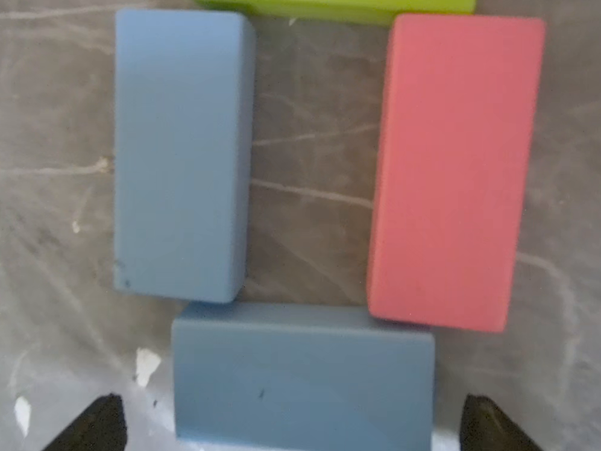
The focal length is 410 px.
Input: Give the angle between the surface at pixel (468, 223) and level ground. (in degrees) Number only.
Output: 1
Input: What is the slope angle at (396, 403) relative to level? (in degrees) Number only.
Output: 2
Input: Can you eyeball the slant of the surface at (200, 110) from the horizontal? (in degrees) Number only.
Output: 0
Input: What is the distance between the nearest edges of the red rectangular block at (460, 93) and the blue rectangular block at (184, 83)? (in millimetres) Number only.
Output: 27
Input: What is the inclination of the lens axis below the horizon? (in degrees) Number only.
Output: 77
